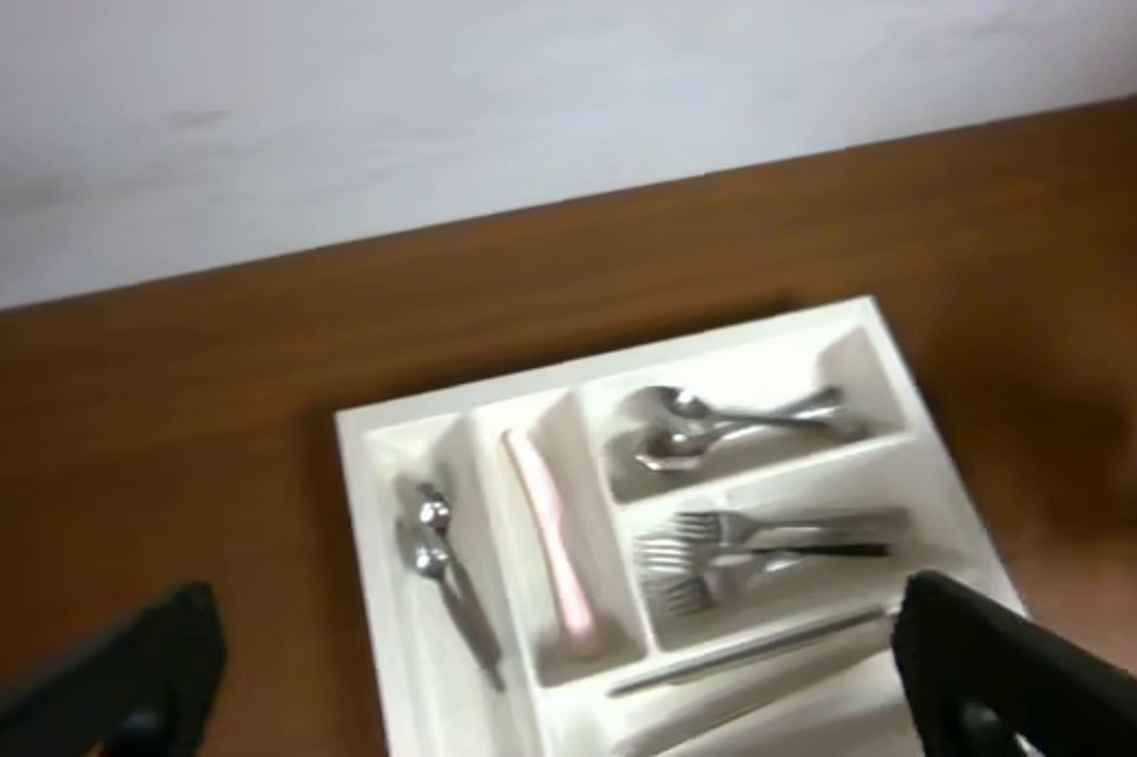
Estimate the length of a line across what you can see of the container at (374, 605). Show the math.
Real size ≈ 43.5 cm
Edge pixels: (372, 640), (971, 507)
Apparent size = √((971 − 372)² + (640 − 507)²) = 614 px
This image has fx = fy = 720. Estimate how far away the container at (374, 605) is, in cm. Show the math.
Depth = focal length × real size ÷ apparent size = 720 × 43.5 ÷ 614 = 51.0 cm
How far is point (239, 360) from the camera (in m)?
0.590
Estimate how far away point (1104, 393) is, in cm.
62.5
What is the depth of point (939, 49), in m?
0.627
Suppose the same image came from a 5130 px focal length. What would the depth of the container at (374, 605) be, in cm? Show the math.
Depth = focal length × real size ÷ apparent size = 5130 × 43.5 ÷ 614 = 363.4 cm
